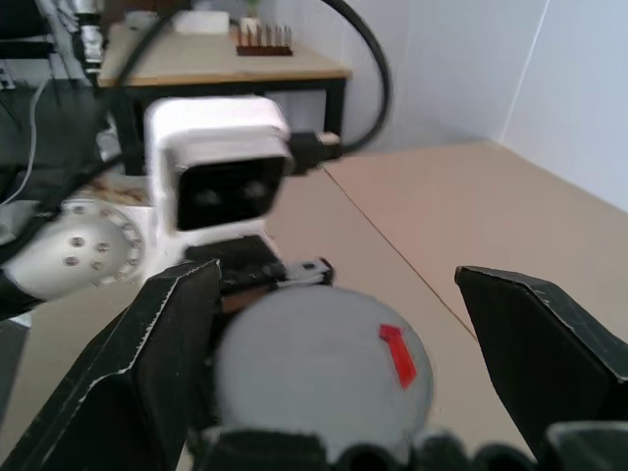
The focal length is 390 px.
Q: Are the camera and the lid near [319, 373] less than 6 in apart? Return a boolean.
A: True
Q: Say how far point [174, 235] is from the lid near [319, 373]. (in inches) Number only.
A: 3.7
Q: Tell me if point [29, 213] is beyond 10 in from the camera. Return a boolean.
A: False
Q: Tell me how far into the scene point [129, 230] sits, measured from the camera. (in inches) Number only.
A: 8.8
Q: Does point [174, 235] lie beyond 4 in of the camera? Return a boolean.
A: True
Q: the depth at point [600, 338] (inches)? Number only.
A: 2.5
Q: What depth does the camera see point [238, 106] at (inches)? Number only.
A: 5.4
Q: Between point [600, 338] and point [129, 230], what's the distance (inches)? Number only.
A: 8.7
